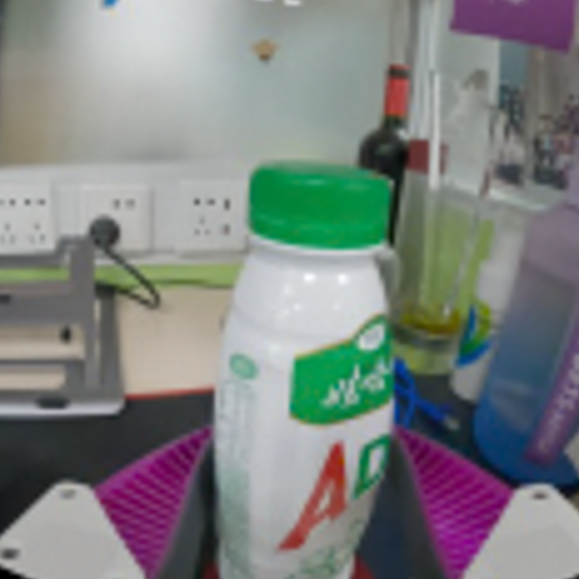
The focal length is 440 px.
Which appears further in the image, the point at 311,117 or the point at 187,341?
the point at 311,117

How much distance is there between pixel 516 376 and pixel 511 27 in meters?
0.238

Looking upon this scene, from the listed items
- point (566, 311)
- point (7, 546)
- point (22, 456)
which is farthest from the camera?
point (22, 456)

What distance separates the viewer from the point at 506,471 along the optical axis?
0.256 m

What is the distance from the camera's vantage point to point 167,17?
422 millimetres

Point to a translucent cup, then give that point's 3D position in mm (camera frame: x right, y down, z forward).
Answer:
(556, 326), at (153, 24, 217)

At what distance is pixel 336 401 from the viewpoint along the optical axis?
0.332 feet

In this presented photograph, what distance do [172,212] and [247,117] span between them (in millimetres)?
148

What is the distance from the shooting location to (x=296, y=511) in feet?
0.367

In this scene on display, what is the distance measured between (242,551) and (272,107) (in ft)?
1.608

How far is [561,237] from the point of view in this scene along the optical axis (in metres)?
0.212

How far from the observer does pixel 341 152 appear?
1.828 ft

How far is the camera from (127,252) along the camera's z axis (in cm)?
49.0

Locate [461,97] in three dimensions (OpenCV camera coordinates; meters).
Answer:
(0.154, -0.170, 0.341)

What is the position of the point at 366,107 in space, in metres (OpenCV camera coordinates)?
(0.103, -0.243, 0.542)

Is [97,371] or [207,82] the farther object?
[207,82]

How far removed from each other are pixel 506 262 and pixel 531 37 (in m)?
0.167

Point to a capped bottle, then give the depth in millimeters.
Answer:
[311, 401], 100 millimeters

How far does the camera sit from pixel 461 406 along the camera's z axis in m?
0.342
